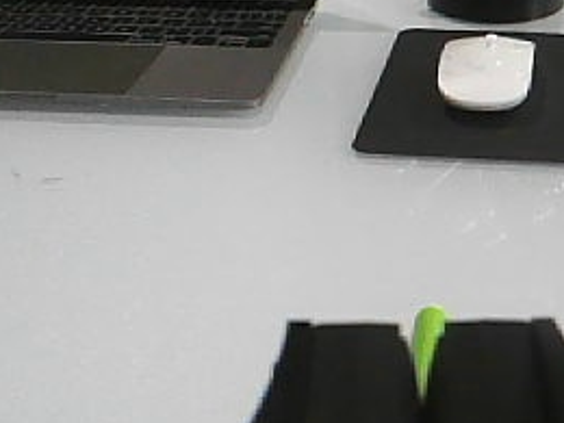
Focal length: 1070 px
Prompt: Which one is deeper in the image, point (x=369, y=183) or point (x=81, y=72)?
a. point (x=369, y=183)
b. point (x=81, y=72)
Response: b

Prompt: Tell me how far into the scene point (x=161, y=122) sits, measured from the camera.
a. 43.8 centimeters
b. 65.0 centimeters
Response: b

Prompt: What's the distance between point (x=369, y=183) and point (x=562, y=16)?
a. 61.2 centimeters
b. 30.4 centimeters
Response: b

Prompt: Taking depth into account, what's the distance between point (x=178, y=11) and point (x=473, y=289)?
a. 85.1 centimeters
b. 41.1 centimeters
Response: b

